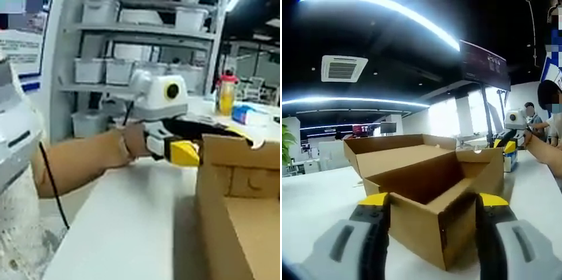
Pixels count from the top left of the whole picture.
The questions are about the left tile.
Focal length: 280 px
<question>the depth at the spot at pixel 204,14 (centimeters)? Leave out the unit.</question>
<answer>248.0</answer>
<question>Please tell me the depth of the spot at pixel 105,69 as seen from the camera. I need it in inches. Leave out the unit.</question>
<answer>109.4</answer>
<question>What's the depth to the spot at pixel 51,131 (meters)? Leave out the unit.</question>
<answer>2.650</answer>
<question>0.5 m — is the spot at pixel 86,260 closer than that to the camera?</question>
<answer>Yep</answer>
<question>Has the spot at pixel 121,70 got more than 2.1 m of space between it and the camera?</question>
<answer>Yep</answer>
